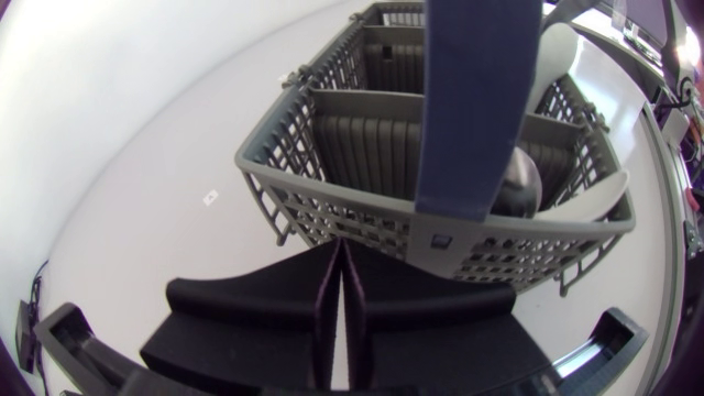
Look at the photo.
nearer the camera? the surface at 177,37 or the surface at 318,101 Going with the surface at 318,101.
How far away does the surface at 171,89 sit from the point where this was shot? Around 17.8 inches.
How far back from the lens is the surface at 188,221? About 9.0 inches from the camera.
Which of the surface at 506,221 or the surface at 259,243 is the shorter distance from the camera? That's the surface at 506,221.
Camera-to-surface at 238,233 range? I'd estimate 8.2 inches.
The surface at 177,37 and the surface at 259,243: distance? approx 20.6 inches
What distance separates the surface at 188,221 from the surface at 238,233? Looks like 2.9 inches.
